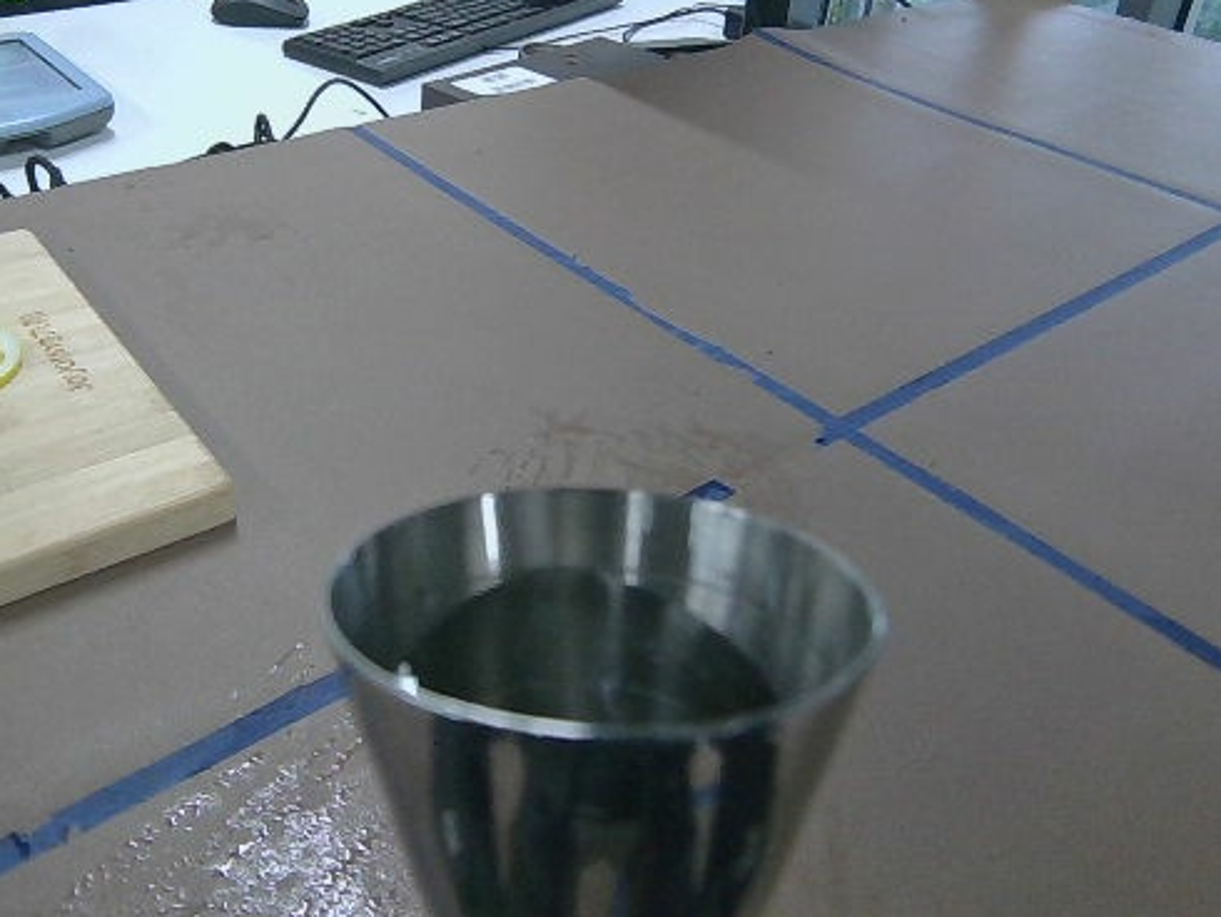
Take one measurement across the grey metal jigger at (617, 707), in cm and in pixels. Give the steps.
Actual span ≈ 3.9 cm
Endpoints: (355, 707), (848, 707)
Span in the image = 848 - 355 = 493 px
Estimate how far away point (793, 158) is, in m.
0.756
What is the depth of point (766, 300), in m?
0.586
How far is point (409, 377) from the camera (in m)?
0.508
